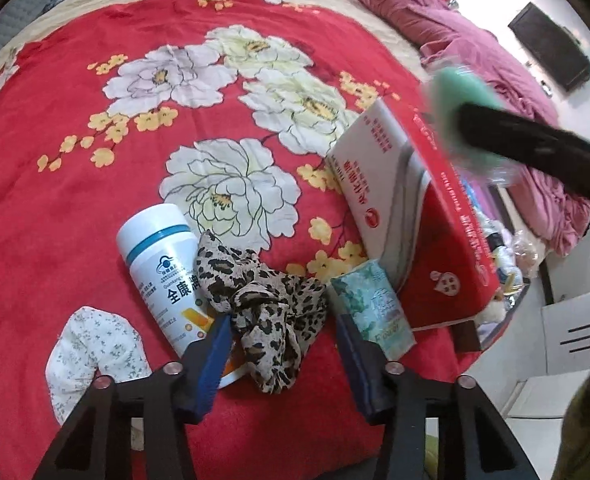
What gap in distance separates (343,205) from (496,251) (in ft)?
0.582

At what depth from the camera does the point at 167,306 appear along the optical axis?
0.116m

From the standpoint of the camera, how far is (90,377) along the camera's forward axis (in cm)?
10.4

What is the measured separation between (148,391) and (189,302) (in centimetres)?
6.4

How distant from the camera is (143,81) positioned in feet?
0.680

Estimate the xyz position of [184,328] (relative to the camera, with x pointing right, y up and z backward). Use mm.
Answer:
(-57, -45, -115)

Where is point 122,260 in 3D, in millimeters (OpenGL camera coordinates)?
(-118, -12, -142)

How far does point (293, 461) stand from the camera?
0.125 meters

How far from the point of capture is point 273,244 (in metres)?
0.184

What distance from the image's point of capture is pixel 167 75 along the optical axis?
22.0 centimetres

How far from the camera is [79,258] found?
13.0 cm

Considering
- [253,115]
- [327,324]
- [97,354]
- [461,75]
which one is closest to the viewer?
[461,75]

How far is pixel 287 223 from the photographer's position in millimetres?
193

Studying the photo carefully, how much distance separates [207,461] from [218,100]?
1.017 ft

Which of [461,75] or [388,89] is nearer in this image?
[461,75]

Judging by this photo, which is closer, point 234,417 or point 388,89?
point 234,417

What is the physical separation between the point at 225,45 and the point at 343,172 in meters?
0.259

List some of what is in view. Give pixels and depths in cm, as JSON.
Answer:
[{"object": "red blanket", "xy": [88, 203], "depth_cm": 14.4}, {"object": "bottle", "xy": [161, 269], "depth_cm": 11.8}]
